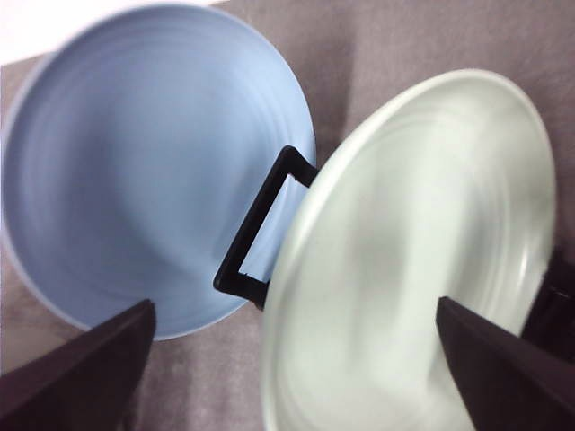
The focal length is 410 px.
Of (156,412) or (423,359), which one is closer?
(423,359)

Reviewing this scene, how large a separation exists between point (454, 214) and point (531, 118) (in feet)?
0.18

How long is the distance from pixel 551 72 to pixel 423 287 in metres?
0.20

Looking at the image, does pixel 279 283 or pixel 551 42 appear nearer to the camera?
pixel 279 283

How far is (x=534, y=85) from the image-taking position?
0.30 meters

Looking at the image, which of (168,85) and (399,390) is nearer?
(399,390)

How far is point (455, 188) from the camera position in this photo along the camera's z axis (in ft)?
0.66

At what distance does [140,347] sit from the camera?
10.4cm

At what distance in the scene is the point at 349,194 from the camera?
151 mm

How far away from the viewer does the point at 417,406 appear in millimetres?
210

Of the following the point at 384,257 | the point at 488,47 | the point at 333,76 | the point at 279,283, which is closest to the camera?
the point at 279,283

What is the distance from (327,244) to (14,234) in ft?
0.50

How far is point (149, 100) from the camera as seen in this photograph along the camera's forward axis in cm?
23.7

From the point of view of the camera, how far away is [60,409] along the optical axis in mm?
74

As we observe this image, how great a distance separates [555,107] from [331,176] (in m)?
0.24

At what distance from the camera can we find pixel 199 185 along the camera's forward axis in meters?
0.27

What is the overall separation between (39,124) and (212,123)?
0.10 m

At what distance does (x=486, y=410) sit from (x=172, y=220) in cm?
22.1

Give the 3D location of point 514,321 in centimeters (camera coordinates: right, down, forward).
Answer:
(11.4, 5.6, 21.3)

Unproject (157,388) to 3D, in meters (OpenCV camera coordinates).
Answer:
(-0.112, 0.142, 0.332)

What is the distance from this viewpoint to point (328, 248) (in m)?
0.15

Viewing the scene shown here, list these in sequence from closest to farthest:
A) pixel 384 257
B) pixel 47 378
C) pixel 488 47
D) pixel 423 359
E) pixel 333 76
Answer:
1. pixel 47 378
2. pixel 384 257
3. pixel 423 359
4. pixel 488 47
5. pixel 333 76

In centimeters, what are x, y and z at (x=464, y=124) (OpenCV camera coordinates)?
(7.5, -4.0, 18.0)
